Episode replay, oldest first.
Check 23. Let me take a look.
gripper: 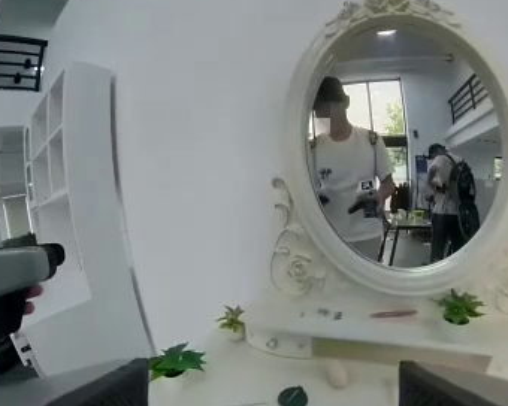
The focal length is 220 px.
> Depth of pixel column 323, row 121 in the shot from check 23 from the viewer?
Approximately 52.1 centimeters.
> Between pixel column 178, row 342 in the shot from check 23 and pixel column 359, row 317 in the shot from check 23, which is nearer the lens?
Pixel column 359, row 317 in the shot from check 23.
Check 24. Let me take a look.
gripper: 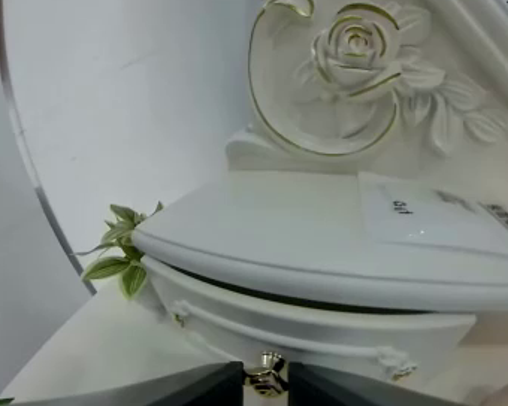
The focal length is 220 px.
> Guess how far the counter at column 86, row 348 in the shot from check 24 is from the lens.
Approximately 14.3 centimeters.
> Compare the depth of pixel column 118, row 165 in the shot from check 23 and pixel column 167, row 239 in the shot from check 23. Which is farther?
Pixel column 118, row 165 in the shot from check 23.
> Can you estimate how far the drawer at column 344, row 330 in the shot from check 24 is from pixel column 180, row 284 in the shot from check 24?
Approximately 8.3 centimeters.
